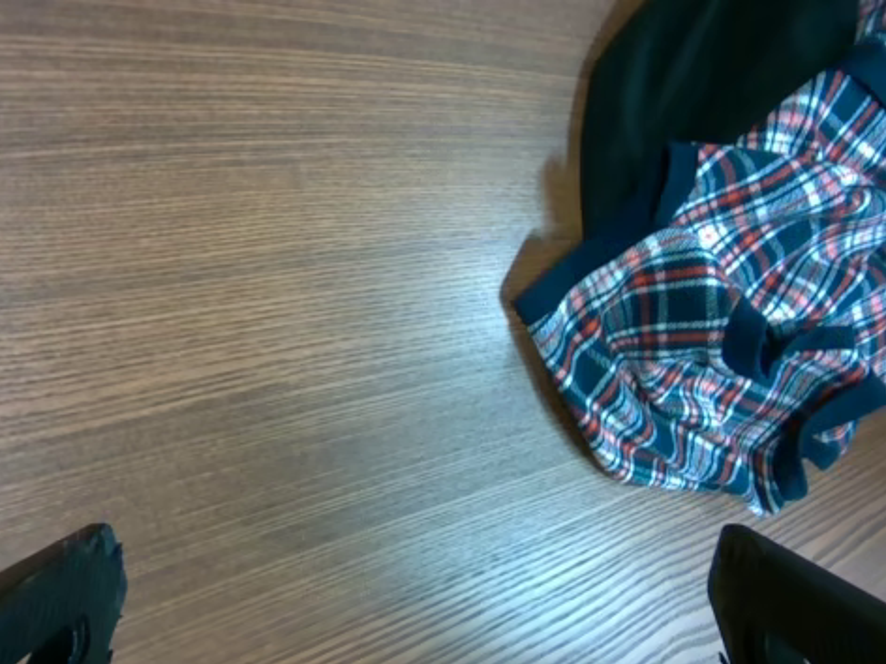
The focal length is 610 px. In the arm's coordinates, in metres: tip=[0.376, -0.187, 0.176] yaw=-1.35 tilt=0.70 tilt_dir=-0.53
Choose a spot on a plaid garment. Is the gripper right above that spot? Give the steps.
Plaid garment: pixel (727, 321)
Going straight down, the gripper lands at: (194, 429)
Gap right in the image ≈ 0.264 m
Gap up in the image ≈ 0.053 m
Image right, in the arm's axes = (cos(yaw), sin(yaw)) = (cos(-1.35), sin(-1.35)) = (0.219, -0.976)
Image up, in the arm's axes = (-sin(yaw), cos(yaw)) = (0.976, 0.219)
Move = gap right · image right + gap up · image up = 0.264 · (0.219, -0.976) + 0.053 · (0.976, 0.219) = (0.110, -0.246) m
New position = tip + move = (0.376, -0.187) + (0.110, -0.246) = (0.486, -0.433) m
Length of the move = √(0.110² + (-0.246)²) = 0.269 m
Lined up (within 0.02 m)? 0.269 ≥ 0.02, so no
